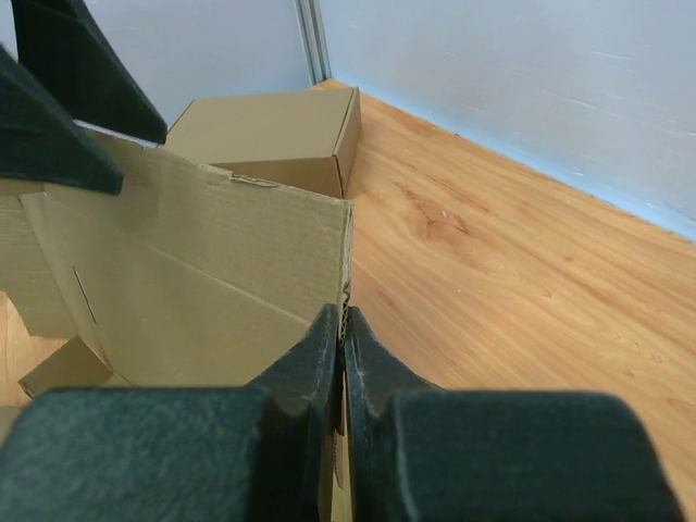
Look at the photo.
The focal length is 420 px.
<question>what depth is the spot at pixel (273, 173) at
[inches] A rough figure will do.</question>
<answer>About 20 in.</answer>
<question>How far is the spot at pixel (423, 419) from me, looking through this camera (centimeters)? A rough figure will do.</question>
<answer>About 3 cm.</answer>
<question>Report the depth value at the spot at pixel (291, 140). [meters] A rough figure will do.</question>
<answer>About 0.52 m.</answer>
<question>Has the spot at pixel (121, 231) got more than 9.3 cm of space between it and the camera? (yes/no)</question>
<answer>Yes.</answer>
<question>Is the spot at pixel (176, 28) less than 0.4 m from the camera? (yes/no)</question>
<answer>No.</answer>
